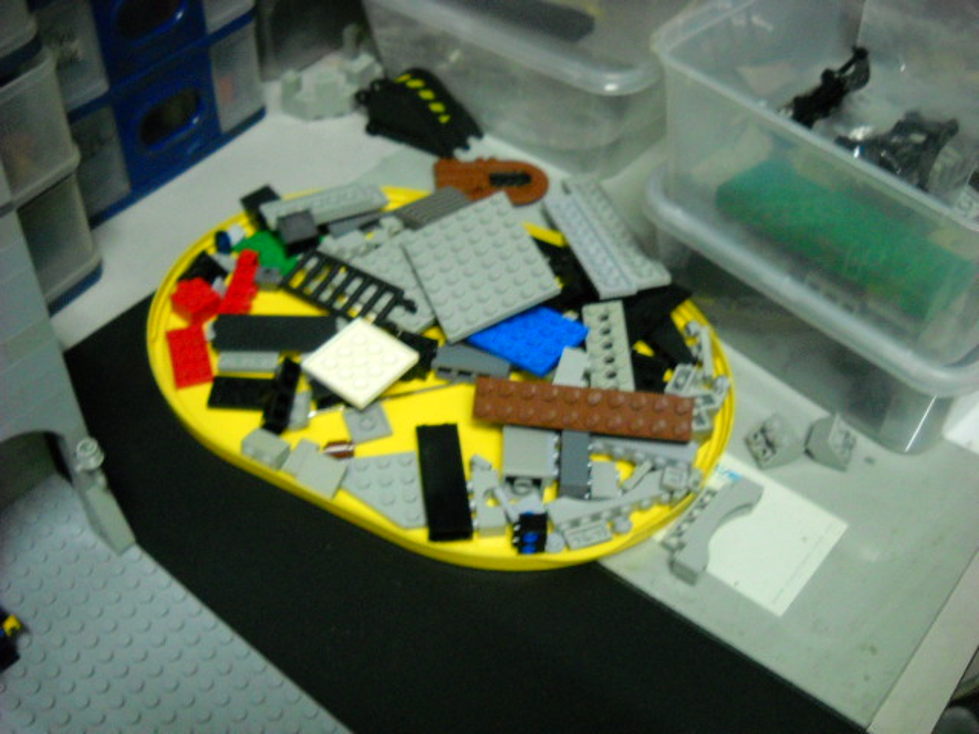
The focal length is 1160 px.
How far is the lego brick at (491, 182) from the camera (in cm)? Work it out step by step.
Endpoints: (433, 172), (549, 186)
True size ≈ 5.3 cm
Apparent size = sqrt((549 - 433)^2 + (186 - 172)^2) = 117 px
Depth = focal length * true size / apparent size = 1160 * 5.3 / 117 = 52.5 cm
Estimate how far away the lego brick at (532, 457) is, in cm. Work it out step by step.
Endpoints: (502, 453), (557, 453)
True size ≈ 2.1 cm
Apparent size = 557 - 502 = 55 px
Depth = focal length * true size / apparent size = 1160 * 2.1 / 55 = 44.3 cm
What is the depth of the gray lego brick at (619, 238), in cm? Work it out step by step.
Endpoints: (575, 178), (660, 287)
True size ≈ 6.0 cm
Apparent size = sqrt((660 - 575)^2 + (287 - 178)^2) = 138 px
Depth = focal length * true size / apparent size = 1160 * 6.0 / 138 = 50.4 cm
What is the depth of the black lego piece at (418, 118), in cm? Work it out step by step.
Endpoints: (365, 128), (480, 128)
True size ≈ 5.7 cm
Apparent size = 480 - 365 = 115 px
Depth = focal length * true size / apparent size = 1160 * 5.7 / 115 = 57.5 cm
